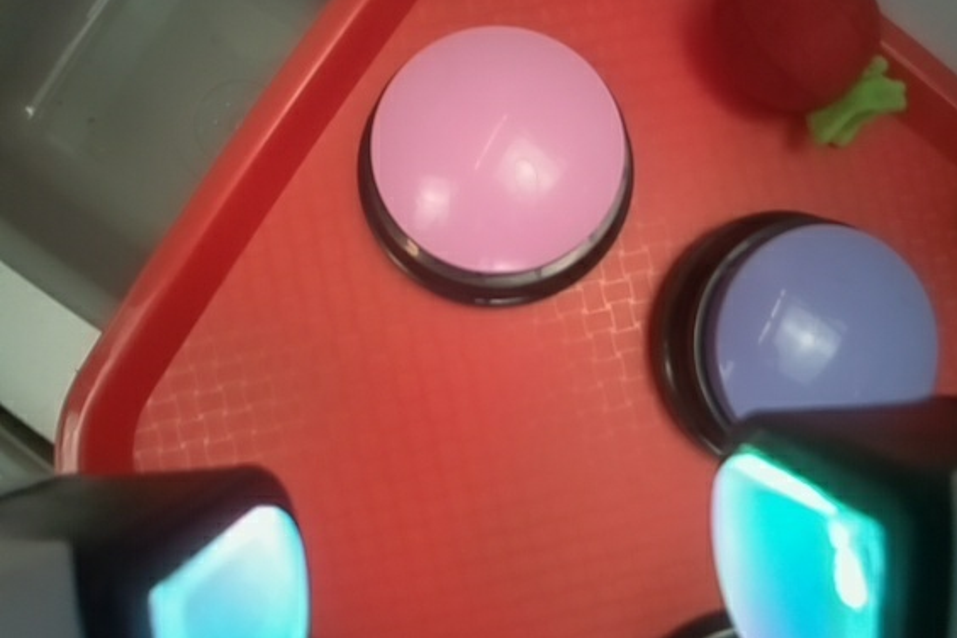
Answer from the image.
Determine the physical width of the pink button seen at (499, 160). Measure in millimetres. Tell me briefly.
Around 71 millimeters, I'd say.
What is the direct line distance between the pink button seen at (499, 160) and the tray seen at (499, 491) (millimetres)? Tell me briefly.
About 106 millimeters apart.
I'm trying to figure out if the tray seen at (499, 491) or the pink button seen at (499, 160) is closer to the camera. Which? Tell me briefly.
Closer: the pink button
